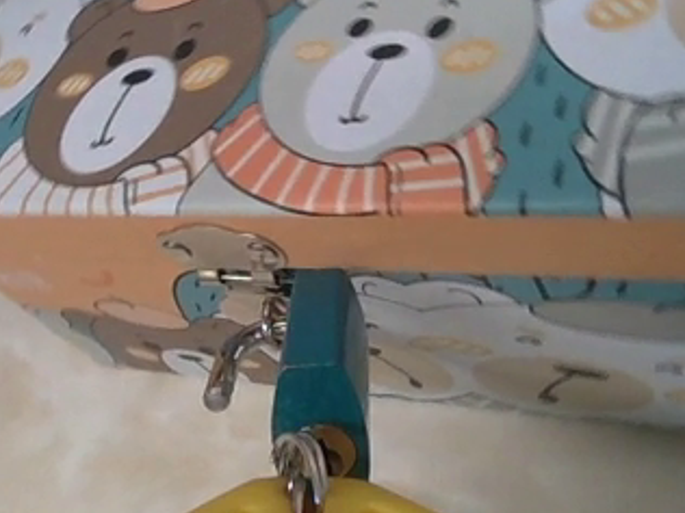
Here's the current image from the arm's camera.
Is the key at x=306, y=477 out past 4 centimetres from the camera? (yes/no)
Yes
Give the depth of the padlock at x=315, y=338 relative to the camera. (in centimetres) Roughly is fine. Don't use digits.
Ten centimetres
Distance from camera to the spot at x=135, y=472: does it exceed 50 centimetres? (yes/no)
No
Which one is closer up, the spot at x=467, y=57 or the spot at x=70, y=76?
The spot at x=467, y=57
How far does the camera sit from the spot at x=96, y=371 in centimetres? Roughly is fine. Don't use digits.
Twenty-one centimetres
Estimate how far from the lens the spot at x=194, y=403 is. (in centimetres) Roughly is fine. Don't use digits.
Twenty centimetres
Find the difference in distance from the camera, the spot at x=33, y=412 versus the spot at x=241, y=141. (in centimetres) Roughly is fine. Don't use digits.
Nine centimetres
